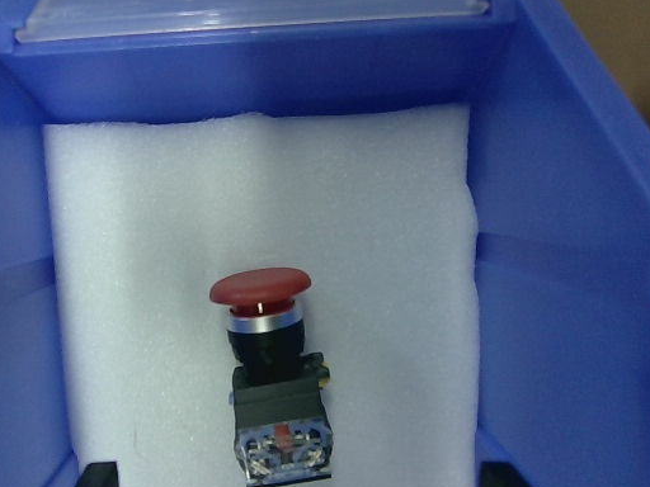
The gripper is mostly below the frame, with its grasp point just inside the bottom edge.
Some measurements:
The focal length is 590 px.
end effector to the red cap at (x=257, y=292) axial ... 2in
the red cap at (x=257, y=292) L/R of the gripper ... Left
